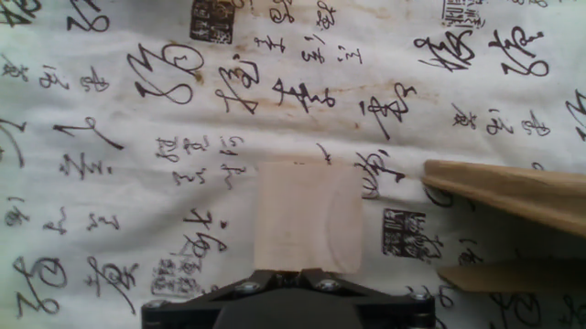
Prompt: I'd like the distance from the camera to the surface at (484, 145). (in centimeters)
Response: It's roughly 26.5 centimeters from the lens.

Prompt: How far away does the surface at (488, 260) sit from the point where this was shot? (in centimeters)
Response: 27.0 centimeters, roughly.

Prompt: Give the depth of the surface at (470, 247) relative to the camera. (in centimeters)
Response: It's roughly 26.9 centimeters from the lens.

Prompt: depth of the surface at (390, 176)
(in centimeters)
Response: 26.9 centimeters or so.

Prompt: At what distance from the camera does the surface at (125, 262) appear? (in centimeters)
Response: Maybe 25.7 centimeters.

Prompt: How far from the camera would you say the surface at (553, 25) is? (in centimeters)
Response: Its depth is about 28.4 centimeters.

